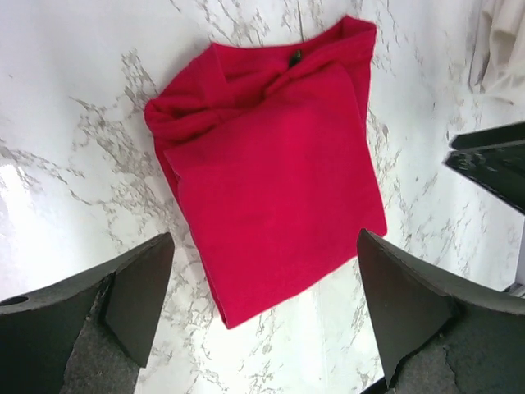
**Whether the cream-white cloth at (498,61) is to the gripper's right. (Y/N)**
Y

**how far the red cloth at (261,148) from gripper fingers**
Around 11.7 cm

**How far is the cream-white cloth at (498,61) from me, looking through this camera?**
Around 40.3 cm

